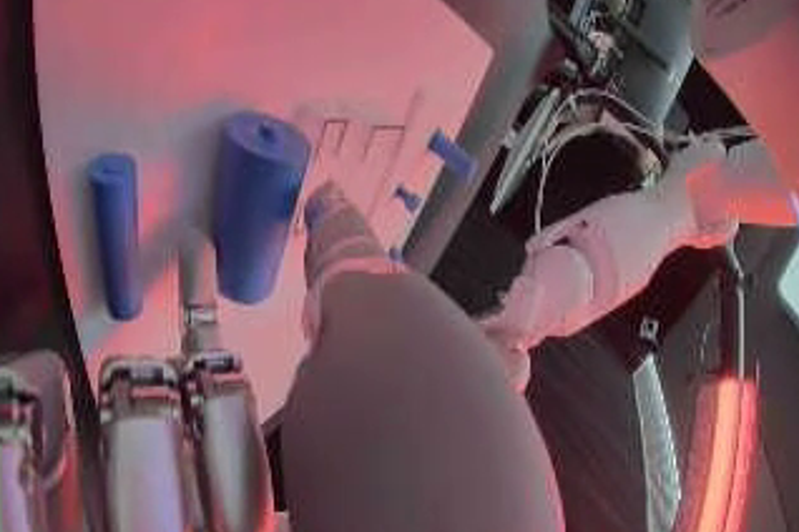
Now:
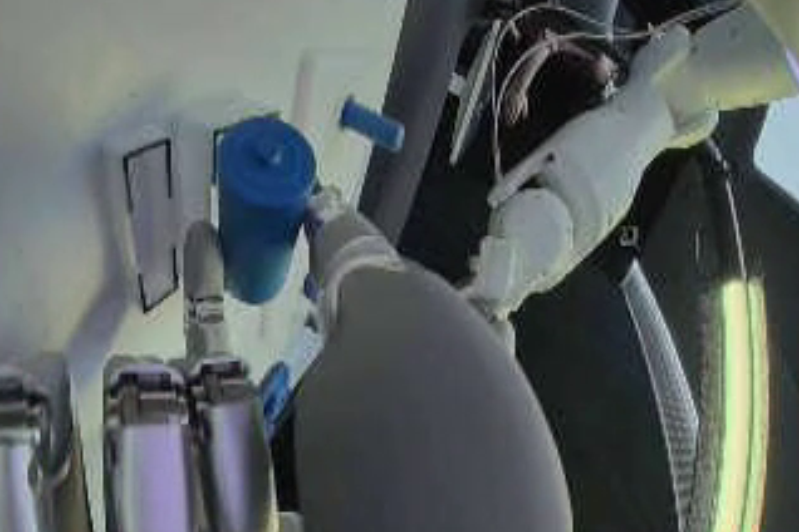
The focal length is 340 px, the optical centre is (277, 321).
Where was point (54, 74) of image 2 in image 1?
[294, 50]
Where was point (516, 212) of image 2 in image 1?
[547, 261]
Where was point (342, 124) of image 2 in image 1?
[430, 149]
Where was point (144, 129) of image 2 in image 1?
[325, 109]
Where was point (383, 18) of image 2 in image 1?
[469, 73]
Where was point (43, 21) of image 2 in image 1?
[299, 14]
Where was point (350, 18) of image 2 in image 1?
[449, 69]
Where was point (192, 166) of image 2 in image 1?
[350, 146]
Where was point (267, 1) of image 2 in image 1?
[406, 46]
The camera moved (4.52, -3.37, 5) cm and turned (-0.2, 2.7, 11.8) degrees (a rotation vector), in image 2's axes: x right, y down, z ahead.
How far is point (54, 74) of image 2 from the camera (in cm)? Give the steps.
In image 1: (294, 50)
Lens distortion: too large to triangulate
Depth by eye ≈ 7.3 cm
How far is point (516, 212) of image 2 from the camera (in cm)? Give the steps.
In image 1: (547, 261)
Lens distortion: too large to triangulate
Depth by eye ≈ 32.0 cm
